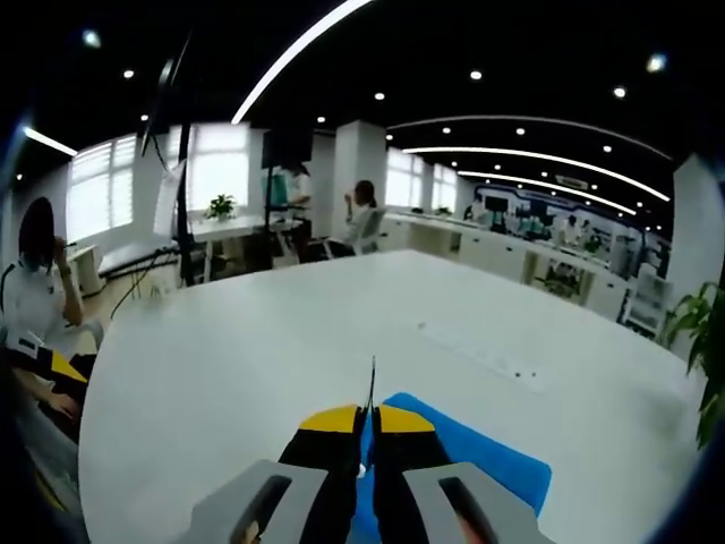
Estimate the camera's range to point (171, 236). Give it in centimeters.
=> 49.4
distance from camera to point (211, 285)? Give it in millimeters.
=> 555
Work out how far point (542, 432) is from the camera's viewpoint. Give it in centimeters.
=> 19.2
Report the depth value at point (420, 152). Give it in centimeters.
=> 517.4
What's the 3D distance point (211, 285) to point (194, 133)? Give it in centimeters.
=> 450.3
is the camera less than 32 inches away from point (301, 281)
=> Yep.
